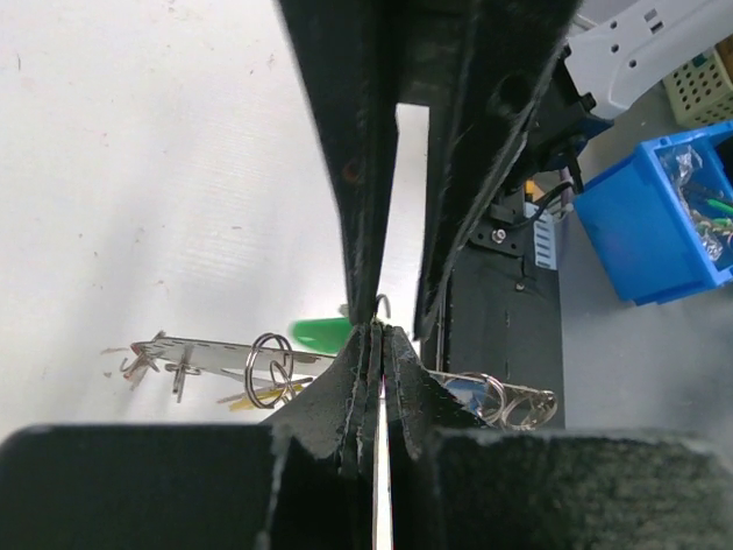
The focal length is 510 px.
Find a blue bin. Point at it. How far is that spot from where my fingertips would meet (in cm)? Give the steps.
Where the fingertips would meet: at (382, 337), depth ≈ 14.9 cm
Blue bin: at (660, 267), depth ≈ 50.6 cm
Forward = object depth − fingertip depth = 50.6 − 14.9 = 35.7 cm
Right of the fingertips ≈ 27.6 cm
Down from the fingertips ≈ -2.6 cm
Straight-line distance = √(forward² + right² + down²) = √(35.7² + 27.6² + (-2.6)²) = 45.2 cm
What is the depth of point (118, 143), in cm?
38.6
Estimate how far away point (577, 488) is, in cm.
3.1
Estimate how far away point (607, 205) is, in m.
0.532
